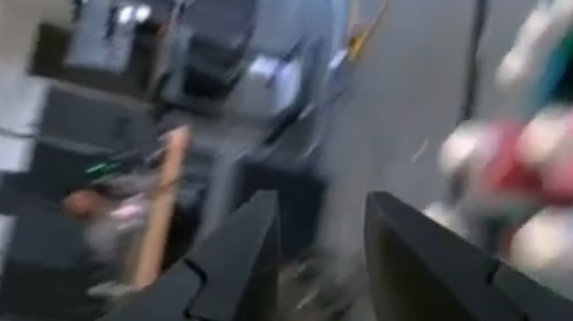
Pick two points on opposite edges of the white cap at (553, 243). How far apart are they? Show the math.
Physical size ≈ 3.5 cm
Edge pixels: (553, 208), (553, 272)
Apparent size = 272 − 208 = 64 px
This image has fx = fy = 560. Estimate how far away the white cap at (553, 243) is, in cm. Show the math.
Depth = focal length × physical size ÷ apparent size = 560 × 3.5 ÷ 64 = 30.6 cm
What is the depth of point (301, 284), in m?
1.91
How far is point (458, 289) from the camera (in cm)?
6.7
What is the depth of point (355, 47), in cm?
304.3
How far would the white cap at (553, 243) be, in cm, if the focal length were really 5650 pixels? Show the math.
Depth = focal length × physical size ÷ apparent size = 5650 × 3.5 ÷ 64 = 309.0 cm
